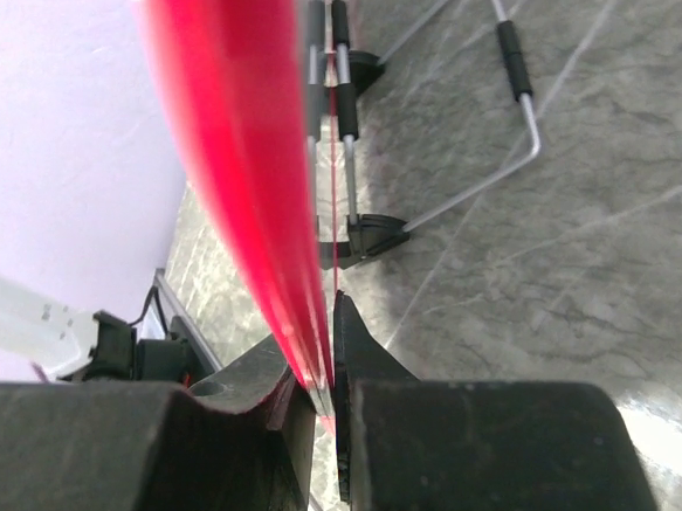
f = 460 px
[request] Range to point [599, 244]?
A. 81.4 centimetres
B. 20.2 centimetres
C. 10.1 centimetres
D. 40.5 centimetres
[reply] B
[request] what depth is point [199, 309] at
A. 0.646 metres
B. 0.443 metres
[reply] A
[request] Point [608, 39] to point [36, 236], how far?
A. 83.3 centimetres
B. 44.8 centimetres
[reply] A
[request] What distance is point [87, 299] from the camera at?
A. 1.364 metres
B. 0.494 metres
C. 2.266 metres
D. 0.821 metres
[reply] D
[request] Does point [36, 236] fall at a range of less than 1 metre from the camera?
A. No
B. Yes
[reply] B
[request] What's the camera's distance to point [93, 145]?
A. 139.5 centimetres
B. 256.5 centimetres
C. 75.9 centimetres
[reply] C
